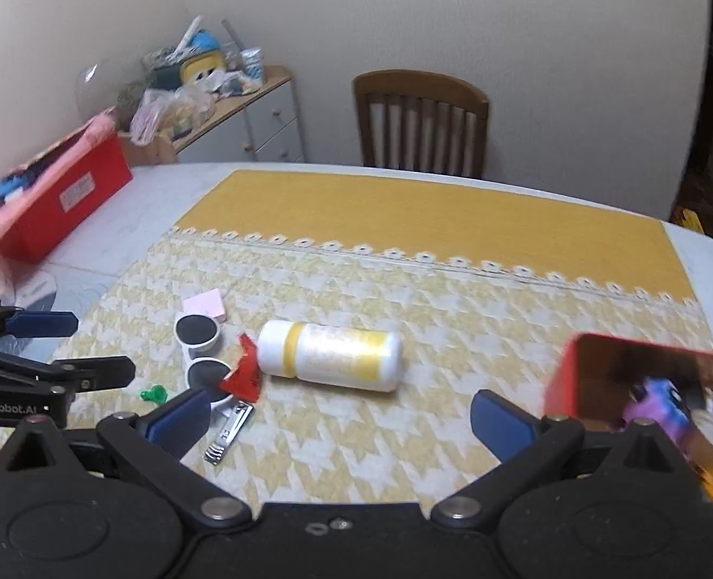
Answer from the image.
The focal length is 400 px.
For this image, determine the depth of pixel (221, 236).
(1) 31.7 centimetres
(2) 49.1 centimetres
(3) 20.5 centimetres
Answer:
2
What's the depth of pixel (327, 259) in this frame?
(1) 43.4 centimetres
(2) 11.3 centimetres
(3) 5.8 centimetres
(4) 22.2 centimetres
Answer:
1
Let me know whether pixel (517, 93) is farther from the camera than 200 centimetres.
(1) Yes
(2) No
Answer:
2
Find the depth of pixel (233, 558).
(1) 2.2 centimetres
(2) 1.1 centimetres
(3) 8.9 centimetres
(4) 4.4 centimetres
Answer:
4
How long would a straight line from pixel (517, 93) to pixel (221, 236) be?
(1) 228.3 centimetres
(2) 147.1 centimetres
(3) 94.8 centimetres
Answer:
3
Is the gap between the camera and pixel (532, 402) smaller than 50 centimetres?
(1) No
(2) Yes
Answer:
2
